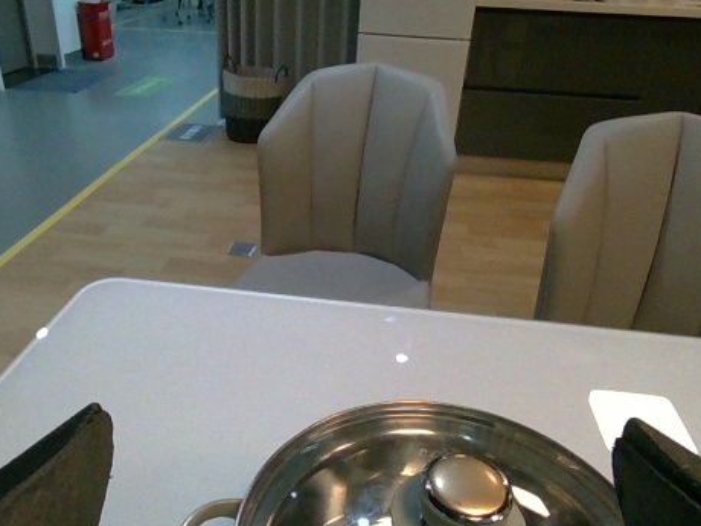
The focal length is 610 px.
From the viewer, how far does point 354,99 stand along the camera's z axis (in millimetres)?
1515

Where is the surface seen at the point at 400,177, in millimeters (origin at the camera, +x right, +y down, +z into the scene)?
(117, -204, 1501)

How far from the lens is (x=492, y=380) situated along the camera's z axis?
704 millimetres

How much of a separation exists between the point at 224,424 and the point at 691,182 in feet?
3.335

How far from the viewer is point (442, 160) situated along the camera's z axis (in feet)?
4.537

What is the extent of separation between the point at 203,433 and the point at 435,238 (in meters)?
0.964

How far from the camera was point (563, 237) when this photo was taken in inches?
44.70

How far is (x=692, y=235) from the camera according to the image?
3.957 feet

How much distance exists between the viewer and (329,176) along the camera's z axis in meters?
1.552

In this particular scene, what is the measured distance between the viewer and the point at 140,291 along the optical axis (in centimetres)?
82.4

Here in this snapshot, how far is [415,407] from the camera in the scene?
0.420 meters

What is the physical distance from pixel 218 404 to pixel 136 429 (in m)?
0.088

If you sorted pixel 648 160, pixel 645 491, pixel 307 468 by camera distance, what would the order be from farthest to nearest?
1. pixel 648 160
2. pixel 307 468
3. pixel 645 491

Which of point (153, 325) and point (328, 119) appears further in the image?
point (328, 119)

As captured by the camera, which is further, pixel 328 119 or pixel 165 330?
pixel 328 119

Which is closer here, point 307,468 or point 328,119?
point 307,468

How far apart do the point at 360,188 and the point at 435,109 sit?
0.880ft

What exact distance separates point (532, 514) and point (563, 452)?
45 millimetres

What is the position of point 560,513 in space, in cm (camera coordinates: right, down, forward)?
(13.2, 15.8, 38.3)

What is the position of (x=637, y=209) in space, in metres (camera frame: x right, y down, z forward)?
(0.539, -0.098, 1.196)

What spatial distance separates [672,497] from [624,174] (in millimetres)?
1200

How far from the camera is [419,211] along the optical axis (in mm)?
1456

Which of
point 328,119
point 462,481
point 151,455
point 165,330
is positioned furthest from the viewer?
point 328,119
